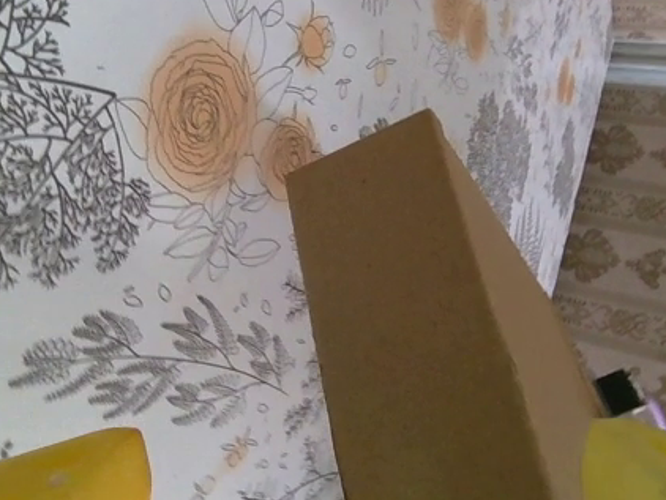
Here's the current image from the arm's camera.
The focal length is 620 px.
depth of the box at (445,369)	119 millimeters
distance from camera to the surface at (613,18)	698 millimeters
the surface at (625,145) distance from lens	751 millimeters
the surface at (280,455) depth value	230 millimeters
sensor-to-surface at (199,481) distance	191 millimeters
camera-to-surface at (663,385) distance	665 millimeters
